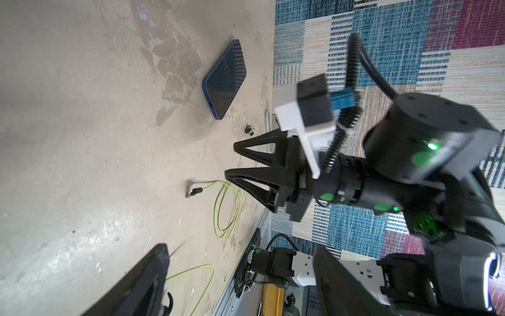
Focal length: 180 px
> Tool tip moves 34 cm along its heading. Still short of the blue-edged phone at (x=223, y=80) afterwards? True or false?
false
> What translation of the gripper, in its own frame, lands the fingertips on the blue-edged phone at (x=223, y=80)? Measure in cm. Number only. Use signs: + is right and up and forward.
(-3.4, 5.6, 24.8)
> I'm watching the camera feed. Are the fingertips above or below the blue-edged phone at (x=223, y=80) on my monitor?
below
